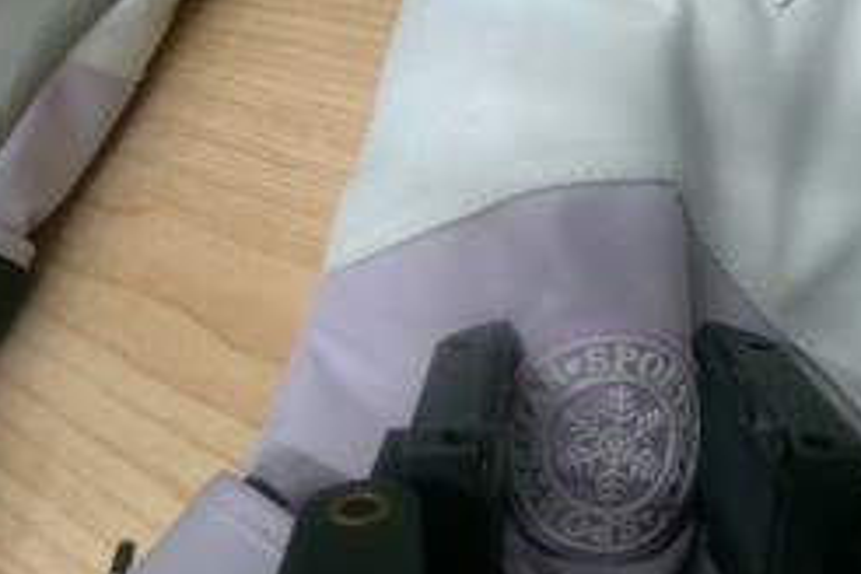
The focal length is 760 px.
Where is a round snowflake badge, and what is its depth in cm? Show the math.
Location: (607, 390)
Endpoints: (605, 337), (605, 558)
Size in the image = 558 - 337 = 221 px
Physical size ≈ 2.6 cm
Depth = focal length · physical size / size in the image = 760 · 2.6 / 221 = 8.9 cm
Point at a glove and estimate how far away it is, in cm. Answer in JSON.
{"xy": [778, 138], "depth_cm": 10.0}
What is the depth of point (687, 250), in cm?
9.9
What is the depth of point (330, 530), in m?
0.07
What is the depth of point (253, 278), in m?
0.15
